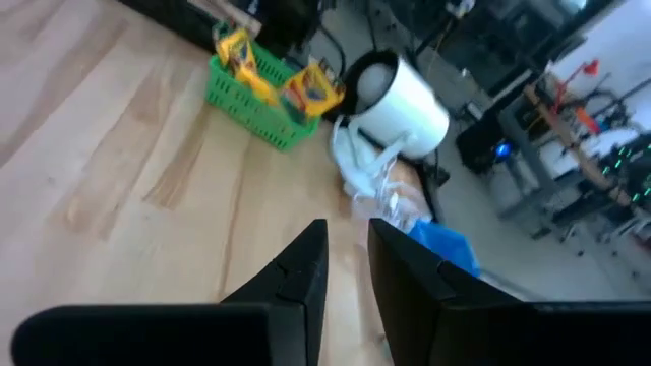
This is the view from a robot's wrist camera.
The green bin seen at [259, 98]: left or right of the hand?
left

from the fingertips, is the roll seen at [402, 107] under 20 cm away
no

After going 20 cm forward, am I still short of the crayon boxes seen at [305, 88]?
yes

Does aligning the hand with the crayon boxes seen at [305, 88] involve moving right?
no

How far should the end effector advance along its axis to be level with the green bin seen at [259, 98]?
approx. 318 mm

